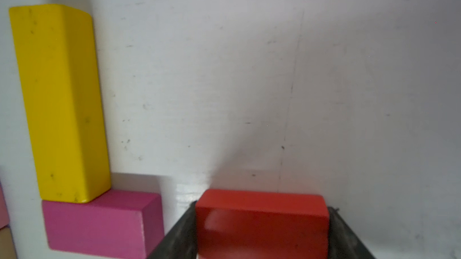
(1) What length does the magenta block seen at (111, 227) have?
Solution: around 64 millimetres
(2) Checking: how far is the red block seen at (259, 230) from the magenta block seen at (111, 227)?
Solution: around 78 millimetres
